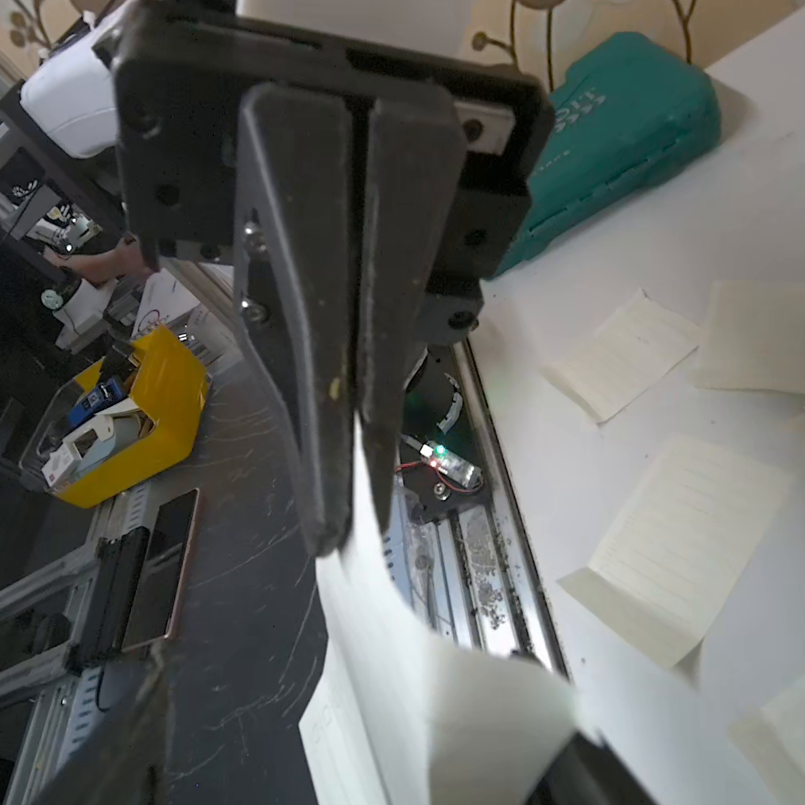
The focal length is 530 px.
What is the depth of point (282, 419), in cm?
14.0
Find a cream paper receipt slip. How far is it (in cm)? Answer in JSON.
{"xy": [655, 584], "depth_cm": 31.7}
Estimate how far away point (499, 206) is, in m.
0.17
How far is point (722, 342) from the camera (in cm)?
36.9
